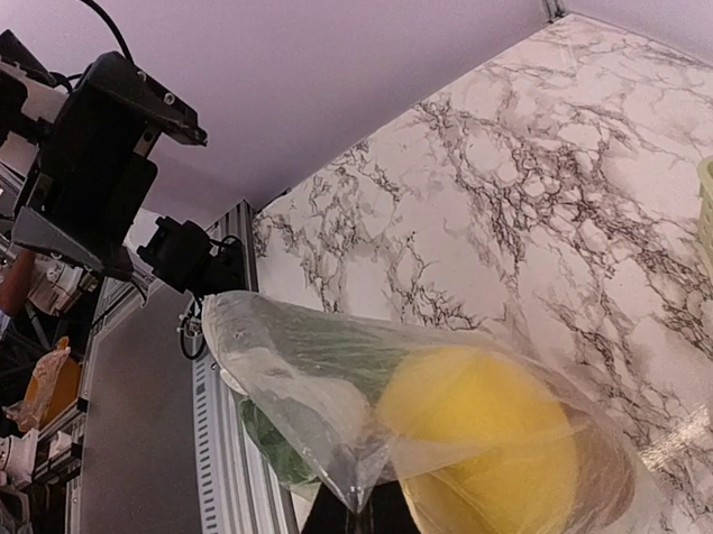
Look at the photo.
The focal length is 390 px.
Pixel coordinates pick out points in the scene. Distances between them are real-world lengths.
How long would a straight line from pixel column 240, row 260 to pixel column 605, row 289 be? Tell me briefly. -> Straight line: 0.502 m.
How long would a straight line from pixel column 244, row 494 to pixel column 145, row 150 be? Tell me briefly. -> Straight line: 0.350 m.
How long would a straight line from pixel column 611, row 436 to pixel column 663, row 343 be? Tell me briefly. -> Straight line: 0.087 m.
Which is nearer to us in this shot, pixel column 244, row 494 or pixel column 663, row 343? Answer in a sentence. -> The closer one is pixel column 663, row 343.
